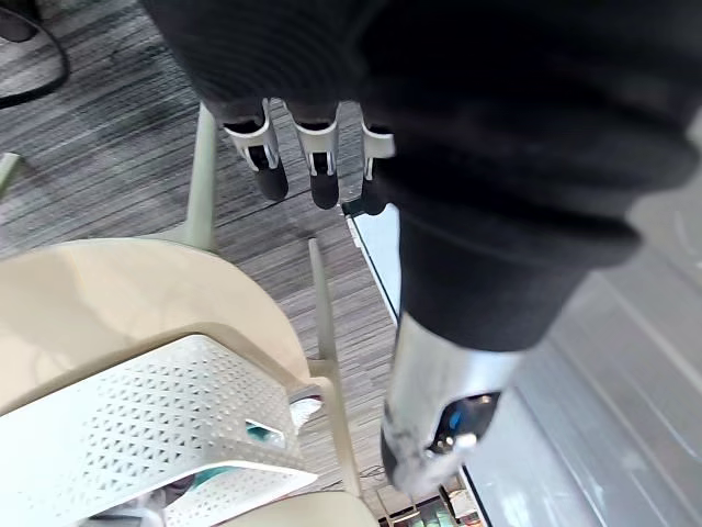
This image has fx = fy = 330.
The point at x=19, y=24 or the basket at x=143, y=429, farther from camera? I'd go with the point at x=19, y=24.
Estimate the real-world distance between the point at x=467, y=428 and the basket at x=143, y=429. About 11.5 inches, straight-line.
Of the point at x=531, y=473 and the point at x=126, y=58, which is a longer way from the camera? I think the point at x=126, y=58.
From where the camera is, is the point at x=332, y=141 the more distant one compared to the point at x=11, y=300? No
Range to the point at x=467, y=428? That's 3.5 inches.
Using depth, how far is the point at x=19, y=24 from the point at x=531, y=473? About 33.3 inches apart.
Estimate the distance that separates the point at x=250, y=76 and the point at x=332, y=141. About 2.9 inches, straight-line.
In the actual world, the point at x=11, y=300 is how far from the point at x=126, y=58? Roughly 16.4 inches.
